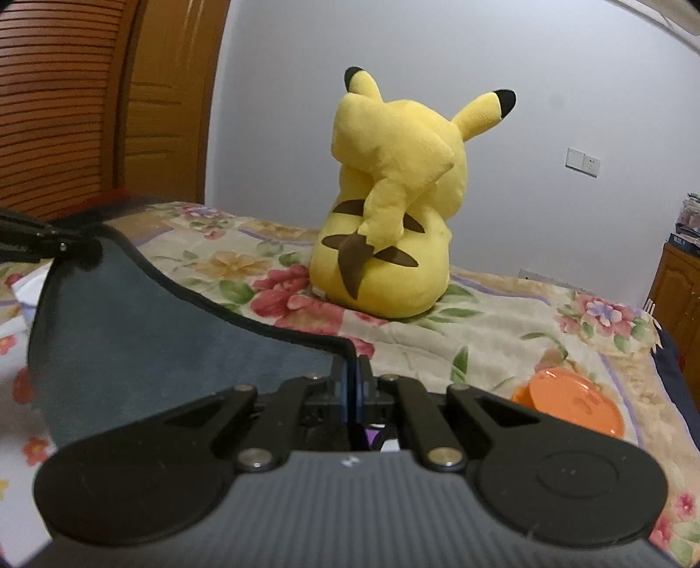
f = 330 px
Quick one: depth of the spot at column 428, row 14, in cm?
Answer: About 106.6 centimetres.
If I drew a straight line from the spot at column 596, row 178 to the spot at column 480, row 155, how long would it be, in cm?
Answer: About 57.0 centimetres.
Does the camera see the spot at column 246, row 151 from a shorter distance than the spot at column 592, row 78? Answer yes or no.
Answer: No.
